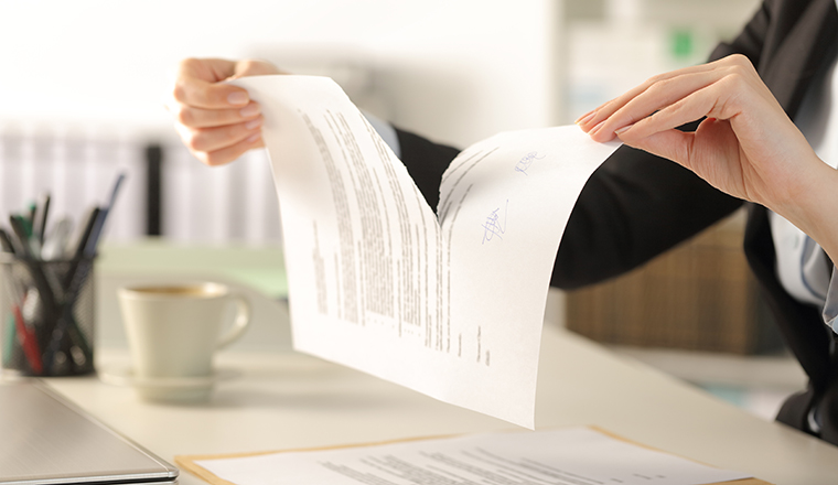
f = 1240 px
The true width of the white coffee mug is 85 mm.
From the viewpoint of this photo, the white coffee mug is 930 mm away.
